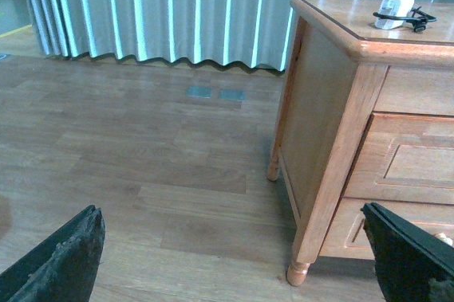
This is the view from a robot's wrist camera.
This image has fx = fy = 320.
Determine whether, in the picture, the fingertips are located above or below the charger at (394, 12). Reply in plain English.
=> In the picture, the fingertips are below the charger at (394, 12).
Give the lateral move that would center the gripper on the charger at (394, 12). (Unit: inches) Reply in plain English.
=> Compared with the fingertips, the charger at (394, 12) sits off to the side by 9.7 inches to the right.
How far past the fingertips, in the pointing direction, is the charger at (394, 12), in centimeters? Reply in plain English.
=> In the gripper's forward direction, the gap from the tips to the charger at (394, 12) measures 36.9 centimeters.
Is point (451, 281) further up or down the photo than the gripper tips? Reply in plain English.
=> In the photo, point (451, 281) appears further down.
